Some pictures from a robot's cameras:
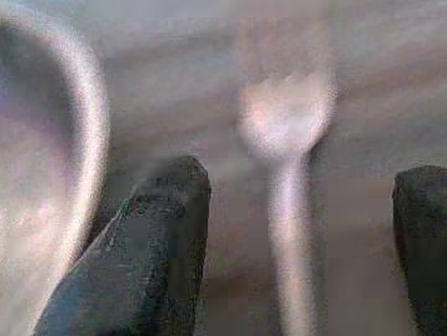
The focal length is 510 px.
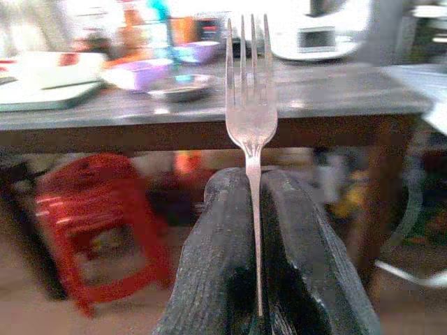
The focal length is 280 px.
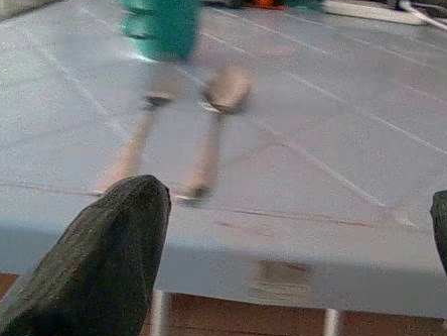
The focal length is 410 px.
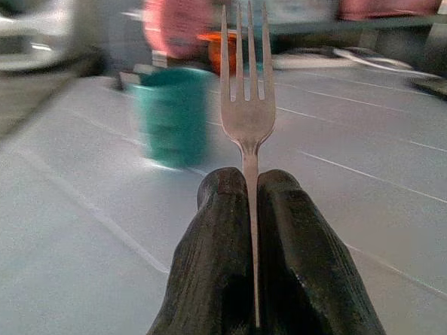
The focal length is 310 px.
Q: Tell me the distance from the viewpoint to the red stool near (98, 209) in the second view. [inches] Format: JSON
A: {"value_in": 33.5}
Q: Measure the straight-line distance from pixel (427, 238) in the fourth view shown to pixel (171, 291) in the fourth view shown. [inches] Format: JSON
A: {"value_in": 9.3}
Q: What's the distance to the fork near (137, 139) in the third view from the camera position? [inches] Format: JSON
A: {"value_in": 11.8}
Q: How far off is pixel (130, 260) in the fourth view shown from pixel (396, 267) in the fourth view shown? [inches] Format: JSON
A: {"value_in": 7.2}
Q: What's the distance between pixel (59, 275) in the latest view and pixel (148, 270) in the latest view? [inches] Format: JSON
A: {"value_in": 2.4}
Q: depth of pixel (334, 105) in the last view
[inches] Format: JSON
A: {"value_in": 19.2}
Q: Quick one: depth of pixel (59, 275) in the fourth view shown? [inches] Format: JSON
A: {"value_in": 8.0}
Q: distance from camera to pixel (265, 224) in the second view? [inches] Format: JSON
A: {"value_in": 2.9}
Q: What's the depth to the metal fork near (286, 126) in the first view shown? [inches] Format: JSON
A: {"value_in": 4.6}
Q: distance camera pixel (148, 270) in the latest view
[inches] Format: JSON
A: {"value_in": 8.1}
